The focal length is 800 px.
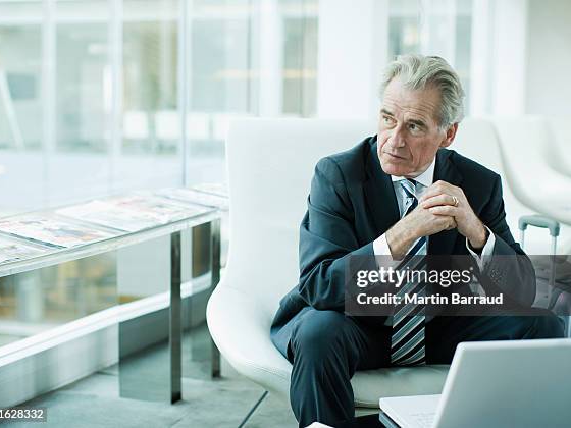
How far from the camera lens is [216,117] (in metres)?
3.98

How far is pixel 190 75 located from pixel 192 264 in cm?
92

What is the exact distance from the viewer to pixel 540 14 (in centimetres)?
863

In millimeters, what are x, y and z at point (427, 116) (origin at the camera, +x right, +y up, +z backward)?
(326, 223, -1844)

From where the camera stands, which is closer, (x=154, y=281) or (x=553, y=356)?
(x=553, y=356)

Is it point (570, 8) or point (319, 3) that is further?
point (570, 8)

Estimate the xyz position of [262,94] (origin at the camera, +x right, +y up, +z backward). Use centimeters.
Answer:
(-13, 66, -443)

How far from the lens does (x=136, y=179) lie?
3.34m

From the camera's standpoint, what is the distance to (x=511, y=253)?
6.10ft

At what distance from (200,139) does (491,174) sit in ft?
6.70

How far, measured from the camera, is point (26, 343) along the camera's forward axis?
2550mm

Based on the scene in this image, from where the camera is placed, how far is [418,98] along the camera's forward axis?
6.04 ft

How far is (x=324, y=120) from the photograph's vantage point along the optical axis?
7.80 feet

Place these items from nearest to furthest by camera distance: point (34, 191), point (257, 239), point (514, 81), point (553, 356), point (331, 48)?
1. point (553, 356)
2. point (257, 239)
3. point (34, 191)
4. point (331, 48)
5. point (514, 81)

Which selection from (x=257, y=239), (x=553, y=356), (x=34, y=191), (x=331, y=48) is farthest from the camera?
(x=331, y=48)

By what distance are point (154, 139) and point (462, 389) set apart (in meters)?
2.58

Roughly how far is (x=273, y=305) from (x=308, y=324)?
1.63ft

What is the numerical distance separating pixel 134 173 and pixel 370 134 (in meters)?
1.37

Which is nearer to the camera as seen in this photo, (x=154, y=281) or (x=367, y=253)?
(x=367, y=253)

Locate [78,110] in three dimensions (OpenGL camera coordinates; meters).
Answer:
(-0.79, 0.39, -3.05)

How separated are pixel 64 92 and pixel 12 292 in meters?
0.80

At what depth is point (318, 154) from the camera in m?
2.33

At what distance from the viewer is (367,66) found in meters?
3.74
